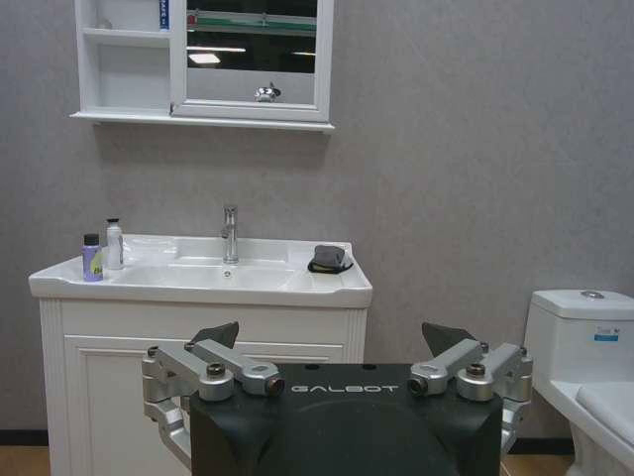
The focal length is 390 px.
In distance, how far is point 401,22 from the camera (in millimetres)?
1235

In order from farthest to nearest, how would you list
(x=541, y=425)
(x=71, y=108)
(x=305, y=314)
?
(x=541, y=425) → (x=71, y=108) → (x=305, y=314)

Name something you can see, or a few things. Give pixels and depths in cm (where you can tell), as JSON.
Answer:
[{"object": "pale bottle", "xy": [116, 247], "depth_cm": 110.1}, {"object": "cabinet", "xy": [124, 74], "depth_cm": 123.6}, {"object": "white washbasin", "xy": [257, 286]}, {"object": "dark towel", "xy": [329, 259], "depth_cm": 119.5}, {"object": "black cap", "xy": [91, 240], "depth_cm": 96.9}]

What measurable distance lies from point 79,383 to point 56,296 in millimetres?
221

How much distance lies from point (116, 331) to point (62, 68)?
899 millimetres

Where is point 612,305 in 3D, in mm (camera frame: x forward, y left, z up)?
(1253, -982, -213)

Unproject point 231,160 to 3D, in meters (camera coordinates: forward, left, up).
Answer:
(1.290, 0.269, 0.268)

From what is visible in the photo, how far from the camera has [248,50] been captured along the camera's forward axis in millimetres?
1159

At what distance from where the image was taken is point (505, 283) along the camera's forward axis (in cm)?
139.1

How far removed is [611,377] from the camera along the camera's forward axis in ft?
4.10

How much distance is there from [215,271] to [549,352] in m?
1.12

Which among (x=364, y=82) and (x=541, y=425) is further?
(x=541, y=425)

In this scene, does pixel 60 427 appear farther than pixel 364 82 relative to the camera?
No

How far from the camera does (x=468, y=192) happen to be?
133.5cm

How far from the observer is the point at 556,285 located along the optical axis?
1.40m

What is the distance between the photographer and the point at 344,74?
1.26 meters

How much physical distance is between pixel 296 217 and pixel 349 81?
478 millimetres

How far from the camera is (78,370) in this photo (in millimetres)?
913
